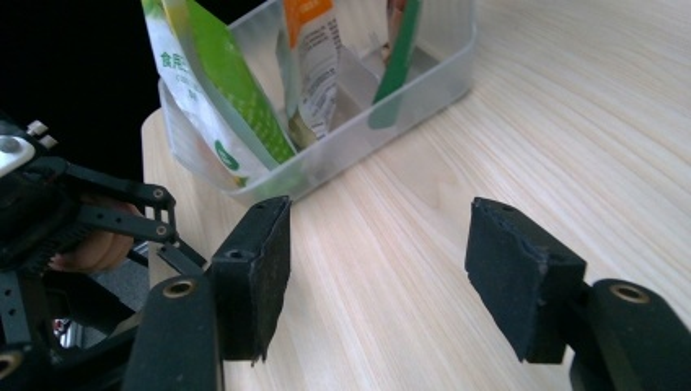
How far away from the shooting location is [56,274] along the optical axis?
1.505 ft

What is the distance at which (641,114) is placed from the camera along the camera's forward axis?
23.4 centimetres

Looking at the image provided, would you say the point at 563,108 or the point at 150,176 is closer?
the point at 563,108

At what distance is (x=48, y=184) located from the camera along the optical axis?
0.630 feet

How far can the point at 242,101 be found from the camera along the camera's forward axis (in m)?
0.240

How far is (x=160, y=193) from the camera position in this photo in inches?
8.41

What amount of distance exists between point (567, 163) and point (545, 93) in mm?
68

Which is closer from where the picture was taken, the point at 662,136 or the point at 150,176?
the point at 662,136

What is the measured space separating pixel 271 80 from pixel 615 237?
0.305 metres

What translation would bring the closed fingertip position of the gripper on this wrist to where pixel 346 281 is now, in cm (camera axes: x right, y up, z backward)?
(-0.8, -5.2, -13.2)

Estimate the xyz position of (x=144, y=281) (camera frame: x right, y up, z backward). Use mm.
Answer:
(-675, -288, -1184)

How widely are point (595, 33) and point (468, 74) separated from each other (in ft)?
0.373

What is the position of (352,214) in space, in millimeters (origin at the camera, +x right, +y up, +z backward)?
(6, -14, -272)

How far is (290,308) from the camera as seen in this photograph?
24.8 cm

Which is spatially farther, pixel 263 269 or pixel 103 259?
pixel 103 259

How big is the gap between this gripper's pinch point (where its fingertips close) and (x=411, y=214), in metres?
0.148

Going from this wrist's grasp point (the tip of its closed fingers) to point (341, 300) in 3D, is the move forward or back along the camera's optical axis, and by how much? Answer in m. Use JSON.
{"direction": "forward", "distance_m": 0.126}

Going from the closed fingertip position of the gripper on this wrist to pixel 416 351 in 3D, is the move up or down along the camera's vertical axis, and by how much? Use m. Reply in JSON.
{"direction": "down", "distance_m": 0.084}

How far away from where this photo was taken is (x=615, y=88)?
0.825 ft

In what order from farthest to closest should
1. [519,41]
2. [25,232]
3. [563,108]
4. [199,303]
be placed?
[519,41] → [563,108] → [25,232] → [199,303]

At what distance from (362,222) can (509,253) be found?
18.6 centimetres

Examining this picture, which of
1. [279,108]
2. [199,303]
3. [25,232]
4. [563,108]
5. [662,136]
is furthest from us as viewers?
[279,108]

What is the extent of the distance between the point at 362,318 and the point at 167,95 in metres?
0.232

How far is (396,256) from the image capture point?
0.241 metres

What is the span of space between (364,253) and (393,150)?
93 millimetres

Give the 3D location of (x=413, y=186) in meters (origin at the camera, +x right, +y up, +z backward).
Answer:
(0.051, 0.007, -0.267)

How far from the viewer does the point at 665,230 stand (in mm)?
193
